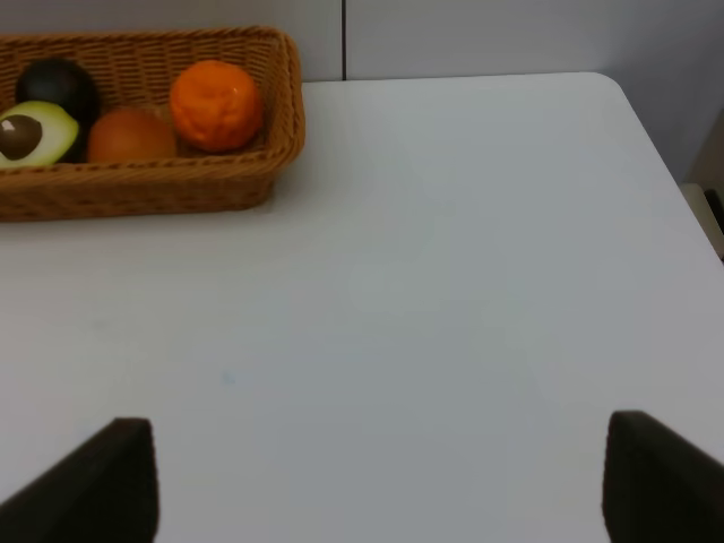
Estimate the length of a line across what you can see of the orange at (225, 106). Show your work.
Physical size ≈ 7.1 cm
Endpoints: (171, 106), (261, 106)
Size in pixels = 261 − 171 = 90 px
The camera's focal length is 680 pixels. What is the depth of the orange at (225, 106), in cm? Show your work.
Distance from the camera = focal length × physical size ÷ size in pixels = 680 × 7.1 ÷ 90 = 53.6 cm
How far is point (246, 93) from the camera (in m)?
0.546
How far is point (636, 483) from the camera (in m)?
0.106
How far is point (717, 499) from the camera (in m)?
0.087
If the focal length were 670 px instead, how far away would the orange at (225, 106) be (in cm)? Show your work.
Distance from the camera = focal length × physical size ÷ size in pixels = 670 × 7.1 ÷ 90 = 52.9 cm
